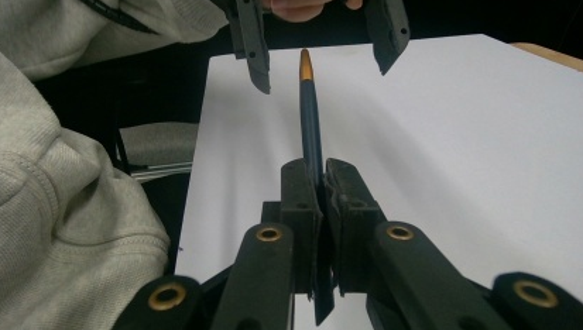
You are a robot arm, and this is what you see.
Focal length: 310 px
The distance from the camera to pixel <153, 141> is 1.49 m.
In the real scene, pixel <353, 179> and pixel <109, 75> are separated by 0.42 m, point to point.
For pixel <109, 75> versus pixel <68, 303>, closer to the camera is pixel <68, 303>.
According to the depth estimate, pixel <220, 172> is 0.26 m from the camera.
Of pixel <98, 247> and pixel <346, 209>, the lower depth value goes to pixel <346, 209>.
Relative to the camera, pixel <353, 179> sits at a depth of 0.09 m.
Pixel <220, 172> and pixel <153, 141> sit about 1.38 m from each other.
